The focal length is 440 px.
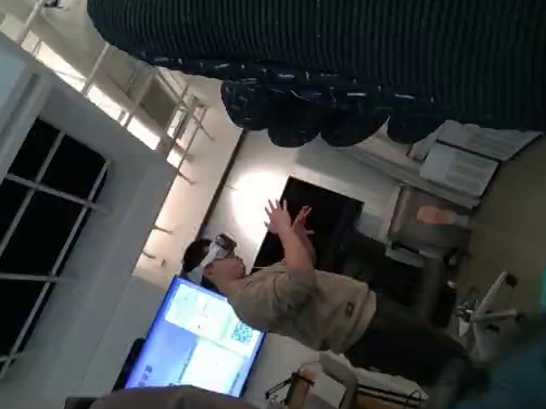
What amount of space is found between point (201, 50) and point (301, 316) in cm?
140.0

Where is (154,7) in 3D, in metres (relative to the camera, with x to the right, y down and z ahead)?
(-0.024, -0.040, 0.088)

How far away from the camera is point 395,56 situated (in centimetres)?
7.6

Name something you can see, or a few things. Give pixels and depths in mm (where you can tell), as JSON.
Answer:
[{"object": "person", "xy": [295, 297], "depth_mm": 1397}, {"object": "lit screen", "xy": [197, 336]}]

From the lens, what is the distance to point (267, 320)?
4.674 ft

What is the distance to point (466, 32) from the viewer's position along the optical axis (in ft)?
0.230

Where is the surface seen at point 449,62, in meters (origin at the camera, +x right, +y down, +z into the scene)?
(0.030, -0.024, 0.073)

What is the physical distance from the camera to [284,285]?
55.55 inches

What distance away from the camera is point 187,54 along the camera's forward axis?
0.294ft

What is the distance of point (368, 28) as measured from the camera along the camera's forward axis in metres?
0.076

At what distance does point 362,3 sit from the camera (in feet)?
0.249

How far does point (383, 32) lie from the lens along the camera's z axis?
0.075 metres

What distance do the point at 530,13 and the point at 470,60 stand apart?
11 millimetres
